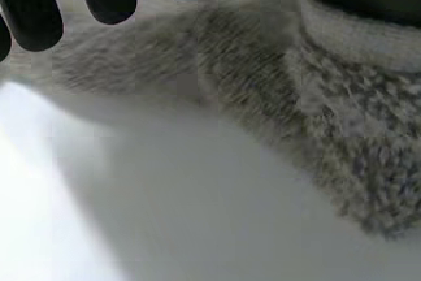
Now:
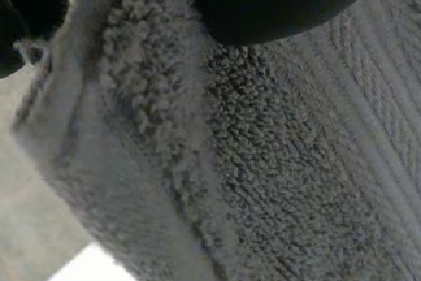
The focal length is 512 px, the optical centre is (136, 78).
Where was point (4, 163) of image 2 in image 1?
out of view
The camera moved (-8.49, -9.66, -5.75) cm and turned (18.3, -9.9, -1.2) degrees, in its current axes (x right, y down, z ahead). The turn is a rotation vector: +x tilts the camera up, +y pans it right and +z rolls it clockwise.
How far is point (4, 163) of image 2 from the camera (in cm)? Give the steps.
In image 1: out of view, so can't triangulate
Depth ≈ 69.8 cm
